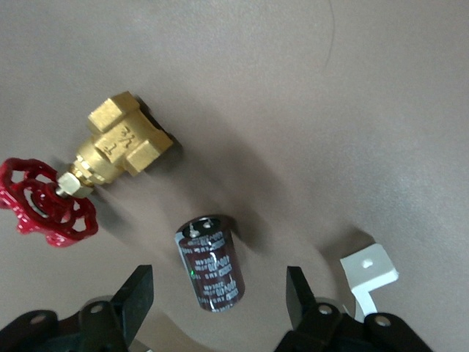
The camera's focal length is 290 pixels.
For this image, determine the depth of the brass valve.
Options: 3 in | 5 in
5 in

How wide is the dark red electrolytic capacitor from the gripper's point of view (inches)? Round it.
1 in.

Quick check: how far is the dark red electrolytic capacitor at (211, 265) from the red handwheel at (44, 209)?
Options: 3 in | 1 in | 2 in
3 in

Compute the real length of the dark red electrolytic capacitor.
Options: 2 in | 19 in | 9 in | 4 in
2 in

